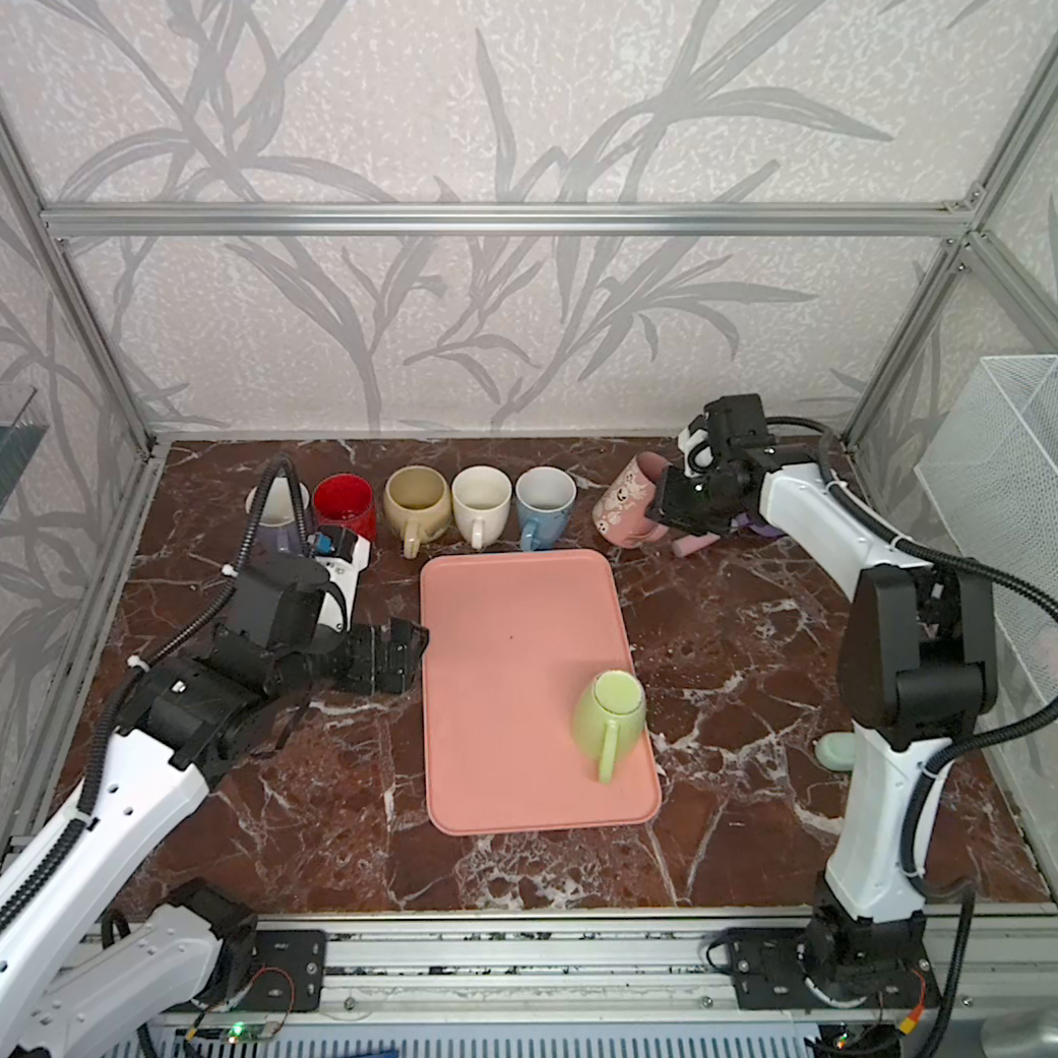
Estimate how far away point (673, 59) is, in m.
0.847
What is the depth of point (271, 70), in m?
0.850
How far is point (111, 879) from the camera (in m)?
0.455
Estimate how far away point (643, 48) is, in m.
0.839
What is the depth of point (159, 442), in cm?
126.0
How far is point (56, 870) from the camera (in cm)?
43.2
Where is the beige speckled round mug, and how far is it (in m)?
(413, 498), 1.106 m
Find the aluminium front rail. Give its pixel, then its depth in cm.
(555, 992), 74.4 cm
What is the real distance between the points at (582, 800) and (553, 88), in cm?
82.5
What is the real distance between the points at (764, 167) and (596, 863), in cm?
86.3
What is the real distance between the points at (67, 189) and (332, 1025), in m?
1.007
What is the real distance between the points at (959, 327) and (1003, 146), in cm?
23.2
